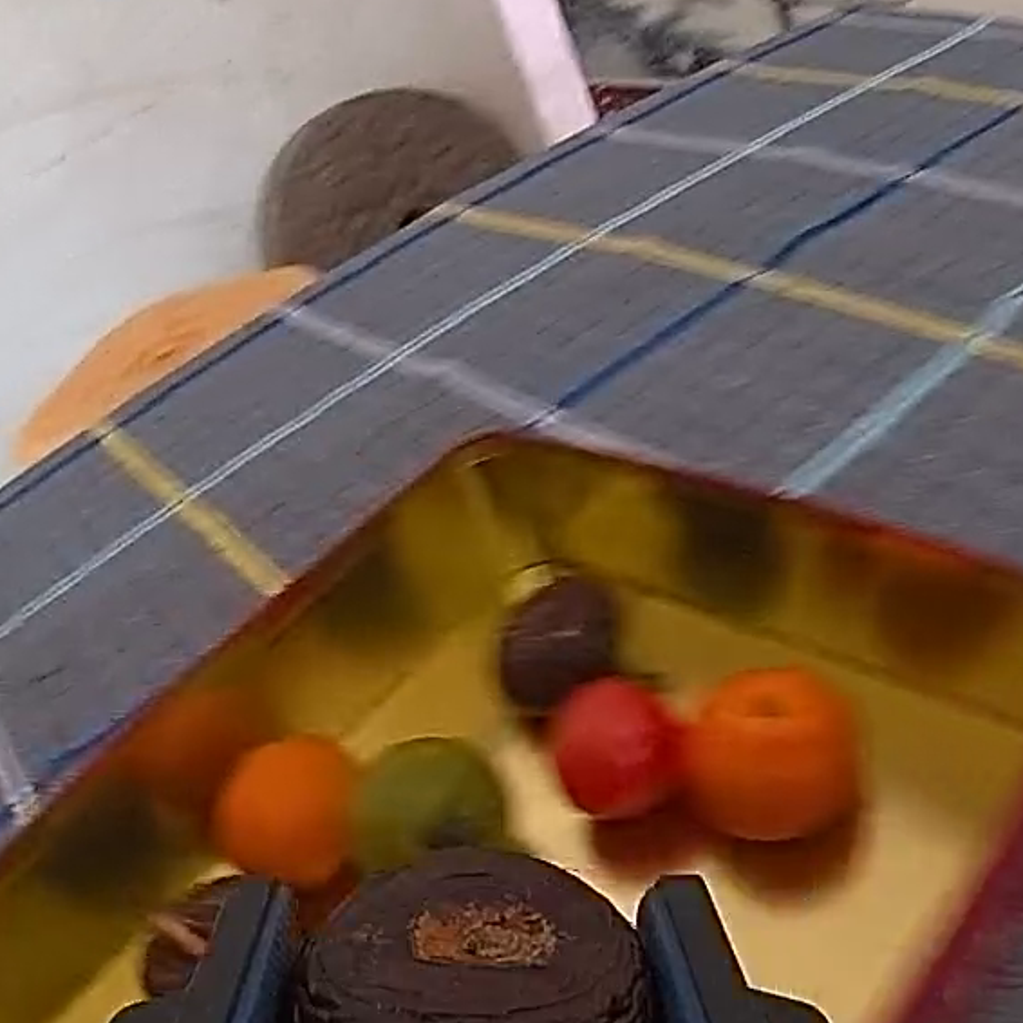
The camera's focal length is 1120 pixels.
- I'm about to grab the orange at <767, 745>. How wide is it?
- Approximately 3.6 cm
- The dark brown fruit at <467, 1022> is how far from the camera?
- Approximately 10.0 cm
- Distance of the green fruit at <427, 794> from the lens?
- Approximately 23.3 cm
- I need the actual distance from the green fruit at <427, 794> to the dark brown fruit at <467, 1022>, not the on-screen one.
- Approximately 13.4 cm
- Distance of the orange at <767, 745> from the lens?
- Approximately 21.6 cm
